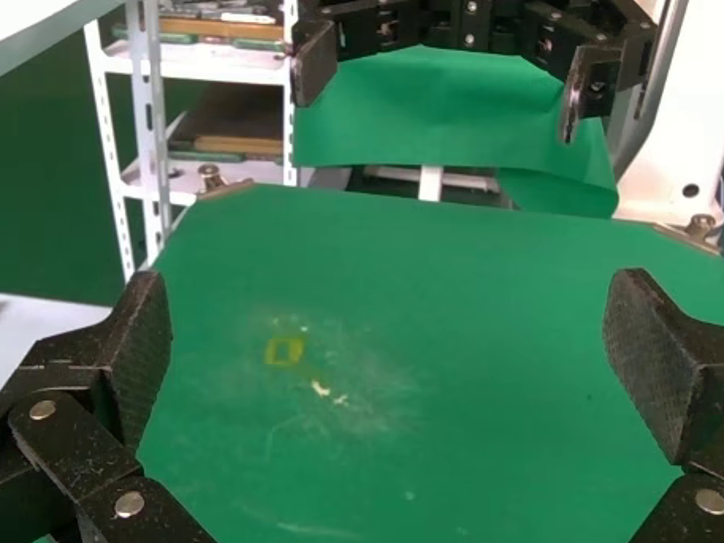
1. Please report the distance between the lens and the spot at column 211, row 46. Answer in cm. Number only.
167.3
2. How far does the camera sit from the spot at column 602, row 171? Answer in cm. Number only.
139.6
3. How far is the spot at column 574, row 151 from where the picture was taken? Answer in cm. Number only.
141.3
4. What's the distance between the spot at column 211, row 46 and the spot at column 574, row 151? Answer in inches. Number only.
35.5
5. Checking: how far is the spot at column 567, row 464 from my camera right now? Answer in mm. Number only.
527
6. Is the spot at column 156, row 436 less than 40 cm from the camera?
no
